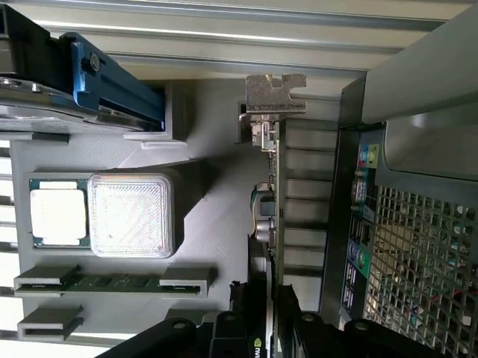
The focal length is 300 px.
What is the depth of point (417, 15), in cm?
21.8
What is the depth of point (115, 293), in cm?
22.4
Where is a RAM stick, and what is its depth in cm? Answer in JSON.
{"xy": [113, 282], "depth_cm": 23.4}
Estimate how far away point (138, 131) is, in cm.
18.3
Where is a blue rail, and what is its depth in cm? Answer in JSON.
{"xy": [113, 74], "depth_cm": 11.6}
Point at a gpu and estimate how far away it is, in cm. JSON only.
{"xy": [274, 212], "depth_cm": 13.2}
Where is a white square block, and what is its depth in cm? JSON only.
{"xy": [133, 215], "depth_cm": 9.1}
